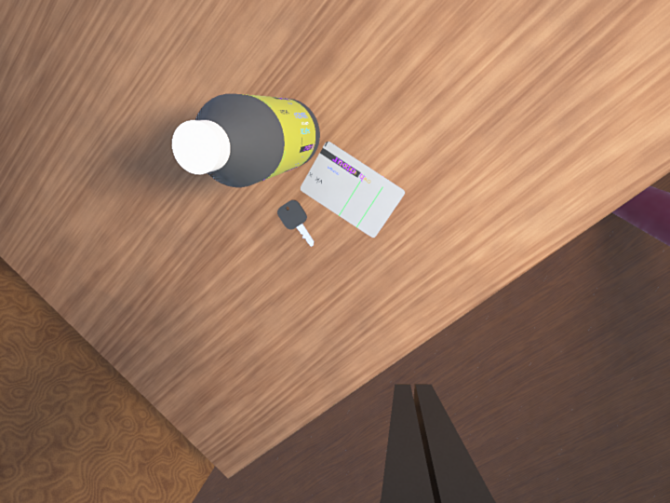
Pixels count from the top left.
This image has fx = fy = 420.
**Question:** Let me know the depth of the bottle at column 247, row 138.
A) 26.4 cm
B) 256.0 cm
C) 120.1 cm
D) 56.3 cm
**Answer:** A

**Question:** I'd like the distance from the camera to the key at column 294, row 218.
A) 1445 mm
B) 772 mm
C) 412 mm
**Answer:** C

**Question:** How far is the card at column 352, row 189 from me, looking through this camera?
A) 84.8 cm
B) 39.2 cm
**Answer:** B

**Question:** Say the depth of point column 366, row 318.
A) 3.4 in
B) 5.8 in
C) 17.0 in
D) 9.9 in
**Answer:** C

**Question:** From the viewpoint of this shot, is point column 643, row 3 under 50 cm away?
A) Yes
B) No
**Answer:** A

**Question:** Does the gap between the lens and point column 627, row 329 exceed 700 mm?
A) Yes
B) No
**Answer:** A

